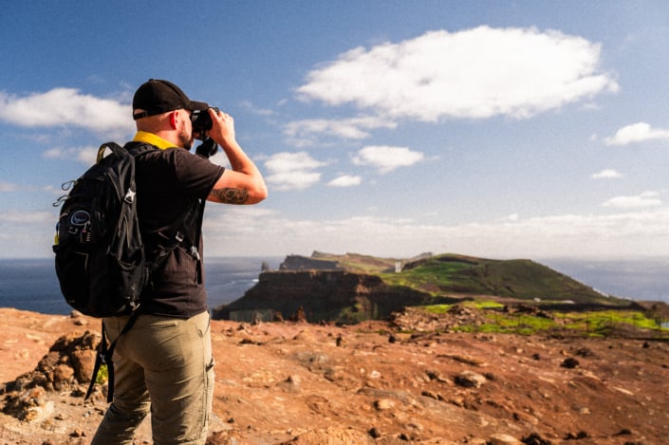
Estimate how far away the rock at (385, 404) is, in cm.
653.1
